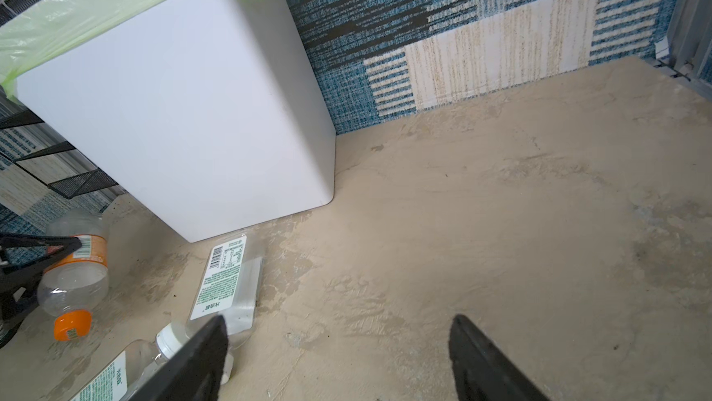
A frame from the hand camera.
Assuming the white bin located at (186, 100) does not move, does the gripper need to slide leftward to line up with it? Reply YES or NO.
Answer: YES
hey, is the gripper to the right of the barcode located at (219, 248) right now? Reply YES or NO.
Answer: YES
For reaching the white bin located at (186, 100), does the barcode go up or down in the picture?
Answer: up
